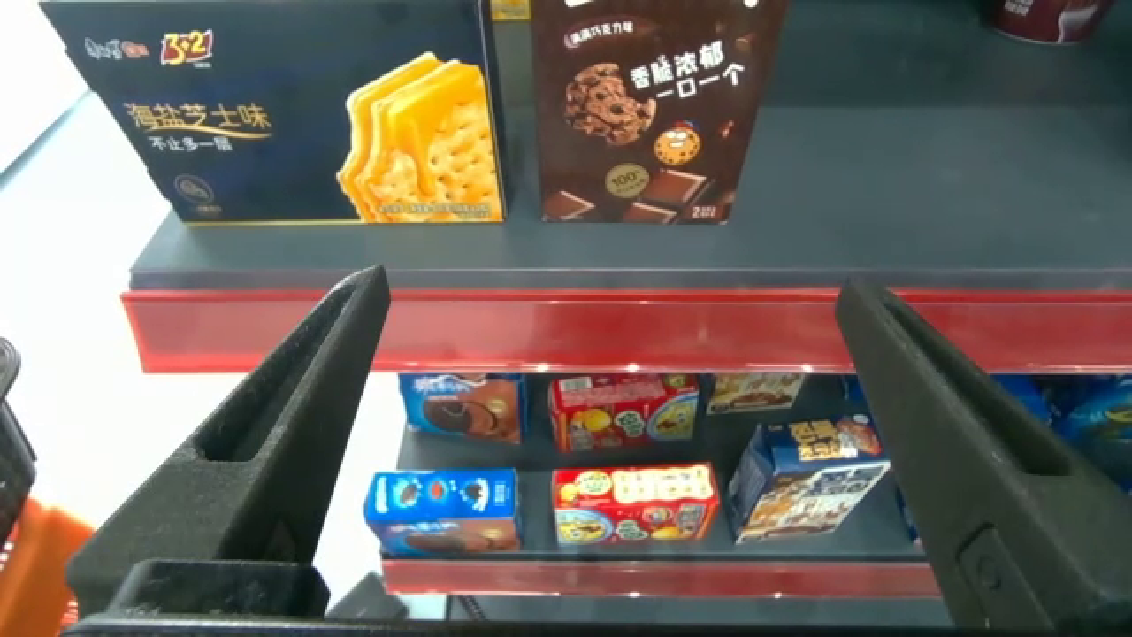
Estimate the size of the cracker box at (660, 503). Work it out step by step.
Physical size ≈ 15.2 cm
Edges: (556, 507), (719, 501)
Apparent size = √((719 - 556)² + (507 - 501)²) = 163 px
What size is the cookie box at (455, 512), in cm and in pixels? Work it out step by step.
Physical size ≈ 14.0 cm
Edges: (365, 514), (517, 511)
Apparent size = √((517 - 365)² + (514 - 511)²) = 152 px
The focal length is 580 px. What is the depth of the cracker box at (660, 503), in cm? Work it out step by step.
Distance = focal length × physical size / apparent size = 580 × 15.2 / 163 = 54.1 cm
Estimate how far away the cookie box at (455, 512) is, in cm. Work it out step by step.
Distance = focal length × physical size / apparent size = 580 × 14.0 / 152 = 53.4 cm
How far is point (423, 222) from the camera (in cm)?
29.0
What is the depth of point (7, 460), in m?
0.338
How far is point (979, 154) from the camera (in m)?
0.320
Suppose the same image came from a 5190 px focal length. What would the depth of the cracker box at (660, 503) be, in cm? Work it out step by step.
Distance = focal length × physical size / apparent size = 5190 × 15.2 / 163 = 484.0 cm
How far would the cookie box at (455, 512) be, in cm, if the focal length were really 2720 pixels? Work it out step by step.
Distance = focal length × physical size / apparent size = 2720 × 14.0 / 152 = 250.5 cm
